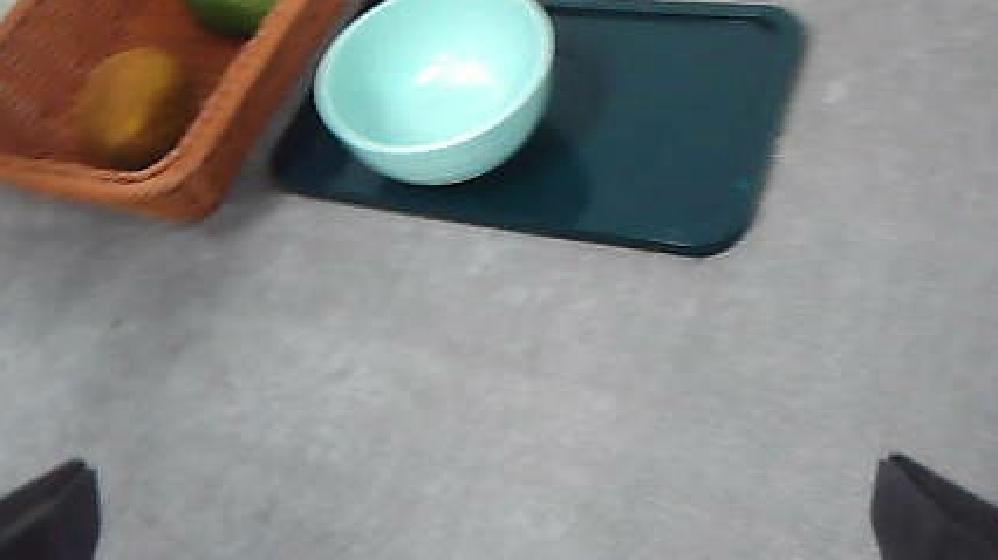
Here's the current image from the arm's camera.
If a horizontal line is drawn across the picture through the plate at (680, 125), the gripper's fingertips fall below it.
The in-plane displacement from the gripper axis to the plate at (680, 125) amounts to 10.0 centimeters to the right and 6.9 centimeters down.
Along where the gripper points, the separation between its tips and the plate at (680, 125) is 41.9 centimeters.
